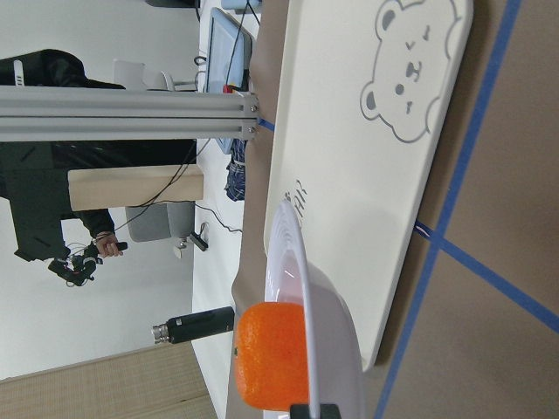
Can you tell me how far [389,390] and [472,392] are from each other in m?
0.107

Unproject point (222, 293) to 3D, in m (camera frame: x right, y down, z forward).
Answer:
(-0.181, 0.265, 1.250)

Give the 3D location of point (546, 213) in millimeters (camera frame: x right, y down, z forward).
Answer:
(164, 3, 248)

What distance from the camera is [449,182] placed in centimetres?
31.1

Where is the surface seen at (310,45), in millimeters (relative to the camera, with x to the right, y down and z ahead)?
(35, -189, 469)

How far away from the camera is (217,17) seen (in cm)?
95.2

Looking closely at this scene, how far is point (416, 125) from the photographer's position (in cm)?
33.4

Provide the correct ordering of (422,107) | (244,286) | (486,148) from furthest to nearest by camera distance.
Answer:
(244,286)
(422,107)
(486,148)

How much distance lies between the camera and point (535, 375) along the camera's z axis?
0.865 ft

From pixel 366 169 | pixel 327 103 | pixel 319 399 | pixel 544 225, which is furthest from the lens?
pixel 327 103

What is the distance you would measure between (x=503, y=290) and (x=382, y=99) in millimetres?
189

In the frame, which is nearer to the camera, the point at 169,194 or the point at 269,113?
the point at 269,113

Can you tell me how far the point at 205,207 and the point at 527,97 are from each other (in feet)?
3.755

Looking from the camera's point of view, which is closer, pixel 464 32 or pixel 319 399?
pixel 319 399

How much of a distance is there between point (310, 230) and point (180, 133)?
23.7 centimetres

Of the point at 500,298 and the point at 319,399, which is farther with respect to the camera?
the point at 500,298

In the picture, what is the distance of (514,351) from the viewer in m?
0.276

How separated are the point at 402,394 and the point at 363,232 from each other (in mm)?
158

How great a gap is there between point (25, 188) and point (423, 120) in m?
1.105

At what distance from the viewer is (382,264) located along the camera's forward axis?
387 millimetres

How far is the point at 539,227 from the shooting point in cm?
25.3

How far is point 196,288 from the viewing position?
1.553 meters

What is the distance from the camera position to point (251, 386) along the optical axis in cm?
19.6
